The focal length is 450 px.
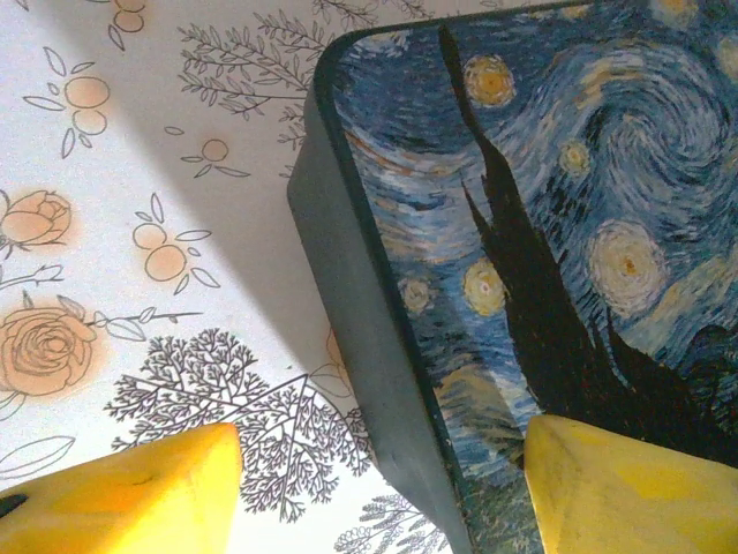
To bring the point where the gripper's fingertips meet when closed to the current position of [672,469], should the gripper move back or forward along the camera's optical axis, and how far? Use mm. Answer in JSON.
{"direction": "back", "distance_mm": 25}

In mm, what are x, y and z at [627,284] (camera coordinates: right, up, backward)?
(61, -2, -108)

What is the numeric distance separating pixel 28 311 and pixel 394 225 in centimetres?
11.8

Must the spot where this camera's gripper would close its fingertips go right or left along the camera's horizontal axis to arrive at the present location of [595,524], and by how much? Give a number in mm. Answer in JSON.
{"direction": "right", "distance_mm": 30}

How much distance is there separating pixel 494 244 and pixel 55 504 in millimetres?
89

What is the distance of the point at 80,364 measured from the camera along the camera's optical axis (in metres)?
0.136

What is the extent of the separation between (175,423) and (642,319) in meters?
0.137

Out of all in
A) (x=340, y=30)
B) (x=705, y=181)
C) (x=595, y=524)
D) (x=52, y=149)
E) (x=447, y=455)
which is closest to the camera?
(x=595, y=524)

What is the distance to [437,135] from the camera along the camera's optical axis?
0.317 feet

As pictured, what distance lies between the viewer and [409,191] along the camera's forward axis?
0.307 feet

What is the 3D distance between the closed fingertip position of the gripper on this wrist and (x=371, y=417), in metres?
0.052

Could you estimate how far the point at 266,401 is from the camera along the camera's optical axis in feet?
0.493

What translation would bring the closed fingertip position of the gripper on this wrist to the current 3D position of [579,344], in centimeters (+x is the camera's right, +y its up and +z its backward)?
(4.5, 1.9, -0.8)

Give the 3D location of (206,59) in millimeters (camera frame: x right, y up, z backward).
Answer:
(-59, 78, -159)

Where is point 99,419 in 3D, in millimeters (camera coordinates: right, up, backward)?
(-83, -43, -135)

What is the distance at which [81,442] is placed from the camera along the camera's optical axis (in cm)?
13.3

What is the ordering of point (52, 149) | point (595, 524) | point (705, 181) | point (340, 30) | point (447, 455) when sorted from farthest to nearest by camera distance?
1. point (340, 30)
2. point (52, 149)
3. point (705, 181)
4. point (447, 455)
5. point (595, 524)

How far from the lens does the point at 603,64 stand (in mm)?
113

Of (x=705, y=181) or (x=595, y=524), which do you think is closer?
(x=595, y=524)

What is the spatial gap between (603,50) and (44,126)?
166mm

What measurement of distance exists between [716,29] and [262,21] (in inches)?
5.77

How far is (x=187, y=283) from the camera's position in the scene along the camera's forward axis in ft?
0.485

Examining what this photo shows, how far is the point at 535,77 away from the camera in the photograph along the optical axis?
0.348 ft

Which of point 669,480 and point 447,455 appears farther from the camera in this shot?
point 447,455

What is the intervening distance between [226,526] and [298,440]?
67mm

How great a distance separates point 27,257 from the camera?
0.135 meters

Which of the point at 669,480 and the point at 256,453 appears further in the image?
the point at 256,453
